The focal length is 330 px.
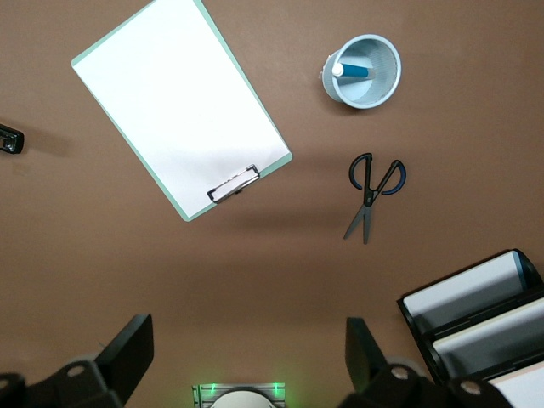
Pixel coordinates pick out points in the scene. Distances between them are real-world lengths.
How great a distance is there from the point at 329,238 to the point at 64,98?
49.9 centimetres

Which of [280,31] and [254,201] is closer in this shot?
[280,31]

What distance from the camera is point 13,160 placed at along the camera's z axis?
21.56 inches

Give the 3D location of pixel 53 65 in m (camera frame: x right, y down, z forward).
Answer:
(-0.343, -0.218, 0.505)

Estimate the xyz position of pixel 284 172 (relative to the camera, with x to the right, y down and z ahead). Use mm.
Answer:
(17, -57, 560)

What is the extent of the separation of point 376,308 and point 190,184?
1.396 feet

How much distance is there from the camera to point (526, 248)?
1.994 ft

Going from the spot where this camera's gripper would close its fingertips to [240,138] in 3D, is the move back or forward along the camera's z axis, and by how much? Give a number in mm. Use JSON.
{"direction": "forward", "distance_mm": 376}

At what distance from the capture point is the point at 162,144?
54.1 centimetres

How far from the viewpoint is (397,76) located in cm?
43.0

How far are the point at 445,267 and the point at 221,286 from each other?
16.78 inches

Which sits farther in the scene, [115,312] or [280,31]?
[115,312]

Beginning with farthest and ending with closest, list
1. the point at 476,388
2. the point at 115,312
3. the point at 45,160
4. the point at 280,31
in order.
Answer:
the point at 115,312 → the point at 45,160 → the point at 280,31 → the point at 476,388

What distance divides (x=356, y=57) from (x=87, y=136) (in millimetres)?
448

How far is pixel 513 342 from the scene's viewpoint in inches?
20.33

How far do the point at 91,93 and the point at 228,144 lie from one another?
0.229m

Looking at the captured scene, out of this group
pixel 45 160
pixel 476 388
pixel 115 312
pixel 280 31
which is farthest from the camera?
pixel 115 312

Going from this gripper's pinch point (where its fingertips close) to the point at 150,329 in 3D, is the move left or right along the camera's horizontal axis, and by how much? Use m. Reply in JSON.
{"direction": "left", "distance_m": 0.046}

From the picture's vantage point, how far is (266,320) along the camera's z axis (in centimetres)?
64.8

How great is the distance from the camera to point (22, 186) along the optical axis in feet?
1.841

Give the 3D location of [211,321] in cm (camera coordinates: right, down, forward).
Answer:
(-12.4, 22.9, 64.7)

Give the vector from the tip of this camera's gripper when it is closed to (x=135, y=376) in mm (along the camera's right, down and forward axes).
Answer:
(-45, 9, -33)

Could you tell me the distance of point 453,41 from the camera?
50.1 cm

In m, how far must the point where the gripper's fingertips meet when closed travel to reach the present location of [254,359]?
0.574

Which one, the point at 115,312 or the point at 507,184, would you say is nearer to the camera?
the point at 507,184

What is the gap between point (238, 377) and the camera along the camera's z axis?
688mm

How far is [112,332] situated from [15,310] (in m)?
0.187
